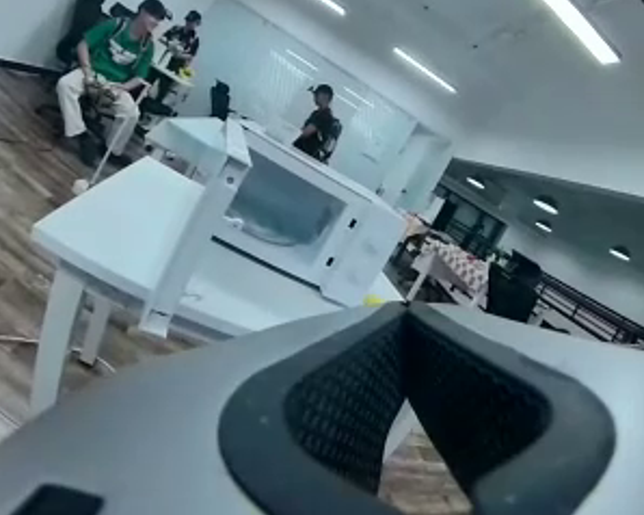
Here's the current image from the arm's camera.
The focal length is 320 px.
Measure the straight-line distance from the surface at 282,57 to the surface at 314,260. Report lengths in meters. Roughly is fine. 5.3m
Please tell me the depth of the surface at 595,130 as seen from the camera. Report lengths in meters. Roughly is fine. 2.7m
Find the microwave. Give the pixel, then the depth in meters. 294,208, 0.9m
